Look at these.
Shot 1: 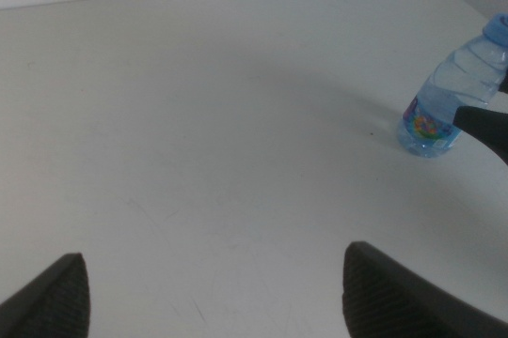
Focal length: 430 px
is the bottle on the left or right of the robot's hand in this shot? Right
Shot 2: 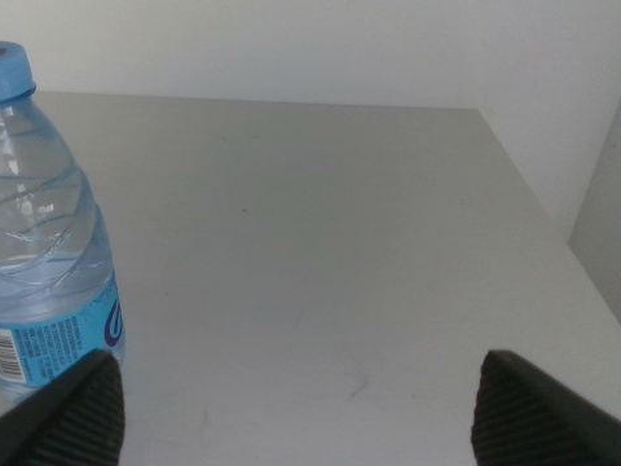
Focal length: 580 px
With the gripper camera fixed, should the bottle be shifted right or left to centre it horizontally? Right
